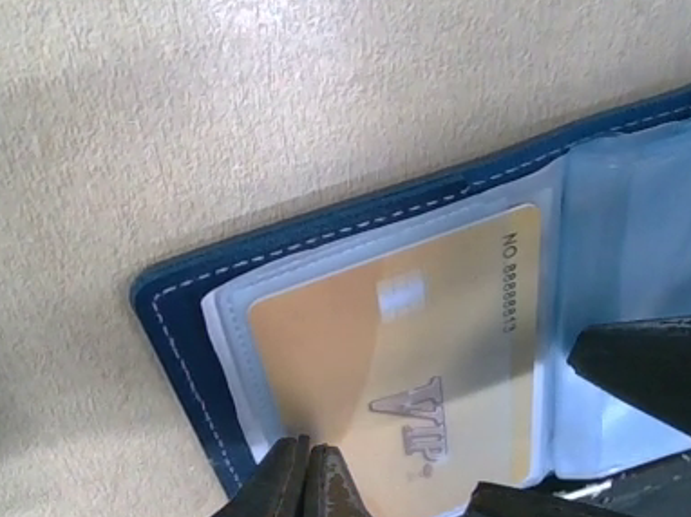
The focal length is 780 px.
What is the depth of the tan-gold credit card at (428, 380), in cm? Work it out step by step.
True size: about 5.3 cm
Edges: (287, 431), (535, 342)
Size in pixels = sqrt((535 - 287)^2 + (431 - 342)^2) = 263 px
Depth = focal length * true size / size in pixels = 780 * 5.3 / 263 = 15.7 cm
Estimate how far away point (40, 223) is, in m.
0.115
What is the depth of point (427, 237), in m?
0.132
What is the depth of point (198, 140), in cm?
11.5
